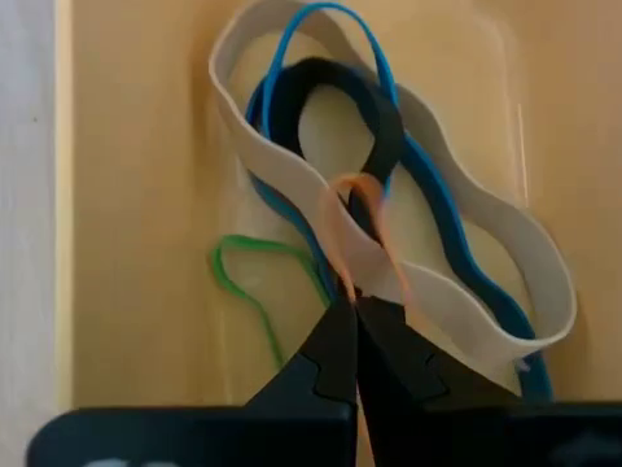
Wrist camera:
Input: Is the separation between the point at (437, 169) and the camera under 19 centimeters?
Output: Yep.
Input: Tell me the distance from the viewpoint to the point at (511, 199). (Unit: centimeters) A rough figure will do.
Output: ~15 centimeters.
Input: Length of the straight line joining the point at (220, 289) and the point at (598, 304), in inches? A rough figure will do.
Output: ~5 inches.
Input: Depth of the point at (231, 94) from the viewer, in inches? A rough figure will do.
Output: ~6 inches.
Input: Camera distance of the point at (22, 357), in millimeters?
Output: ~140 millimeters.
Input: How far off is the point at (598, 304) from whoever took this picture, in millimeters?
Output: ~122 millimeters.
